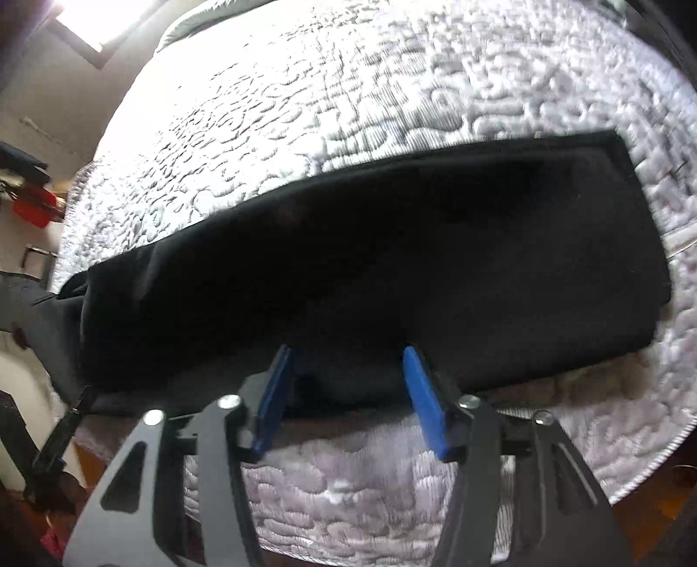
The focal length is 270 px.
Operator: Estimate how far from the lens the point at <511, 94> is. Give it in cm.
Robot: ~11.1 cm
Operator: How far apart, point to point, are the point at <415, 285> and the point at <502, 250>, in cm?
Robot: ~4.0 cm
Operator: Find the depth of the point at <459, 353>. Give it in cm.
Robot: ~10.2 cm
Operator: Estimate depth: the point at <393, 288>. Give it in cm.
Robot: ~10.8 cm
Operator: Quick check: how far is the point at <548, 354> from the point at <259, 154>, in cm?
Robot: ~20.2 cm
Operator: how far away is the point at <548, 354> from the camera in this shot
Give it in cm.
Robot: ~9.0 cm
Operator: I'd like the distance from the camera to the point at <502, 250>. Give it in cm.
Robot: ~9.5 cm
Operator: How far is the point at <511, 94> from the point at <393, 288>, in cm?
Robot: ~14.6 cm
